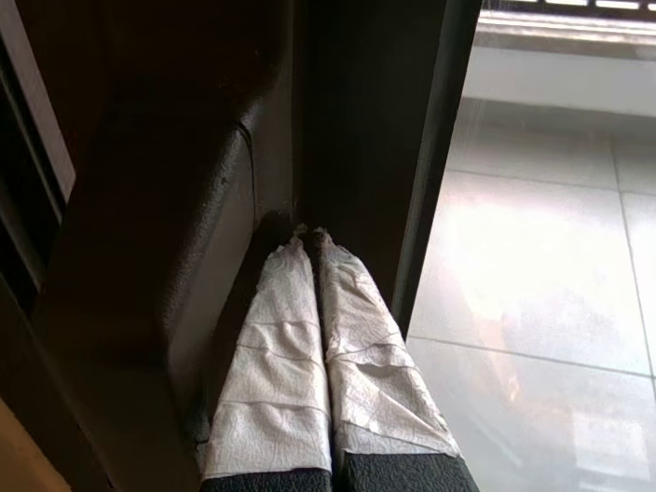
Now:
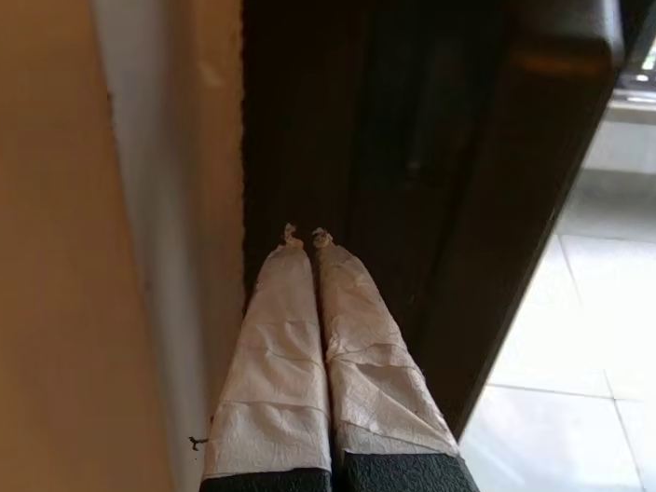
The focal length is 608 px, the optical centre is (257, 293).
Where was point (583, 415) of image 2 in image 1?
[613, 391]
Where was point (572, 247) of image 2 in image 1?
[629, 207]
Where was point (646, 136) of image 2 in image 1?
out of view
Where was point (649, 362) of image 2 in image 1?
out of view
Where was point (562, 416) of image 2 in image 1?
[588, 391]
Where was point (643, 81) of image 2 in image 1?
out of view
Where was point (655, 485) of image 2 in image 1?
out of view
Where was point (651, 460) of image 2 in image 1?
out of view
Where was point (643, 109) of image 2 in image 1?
out of view
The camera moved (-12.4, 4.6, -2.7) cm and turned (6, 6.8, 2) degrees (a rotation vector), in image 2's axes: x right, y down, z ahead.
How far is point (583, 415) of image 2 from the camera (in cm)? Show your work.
Same point in image 1: (613, 391)
Lens distortion: small
Without the rotation = (613, 391) rotated by (-6, -6.8, -2) degrees = (532, 439)
Parallax in x = 532 - 583 = -51 px
Pixels from centre = 532 - 257 = 275 px
Depth = (focal length × move right - pixels from centre × move ahead) / parallax = (608 × (-12.4) - 275 × (-2.7)) / (-51) = (-7539.2 - (-742.5)) / (-51) = -6796.7 / (-51) = 133.3 cm
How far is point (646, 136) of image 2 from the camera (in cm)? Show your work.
Same point in image 1: out of view, so can't triangulate
Depth by eye ≈ 182.8 cm
